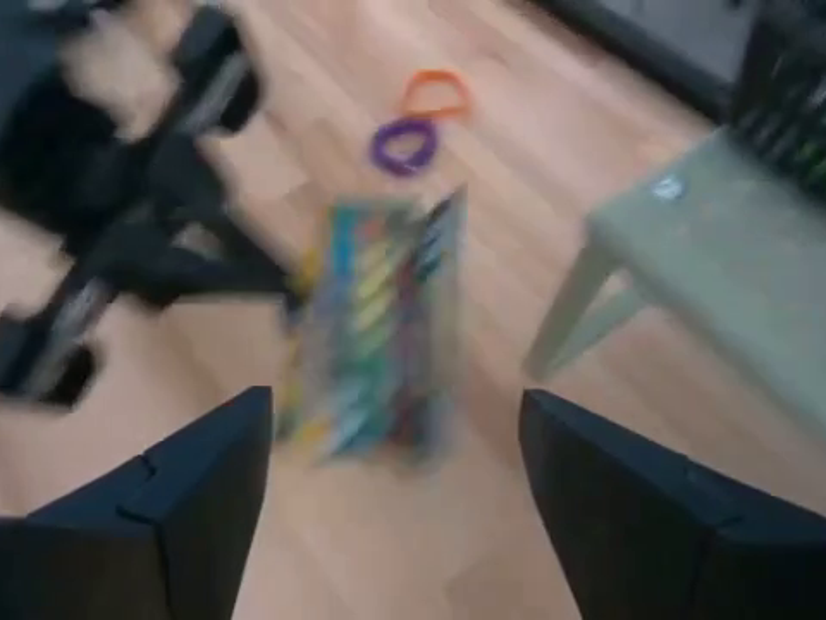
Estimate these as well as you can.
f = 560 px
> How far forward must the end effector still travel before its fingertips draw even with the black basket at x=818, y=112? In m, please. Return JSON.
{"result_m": 0.075}
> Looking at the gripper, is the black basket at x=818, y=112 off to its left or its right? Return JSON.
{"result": "right"}
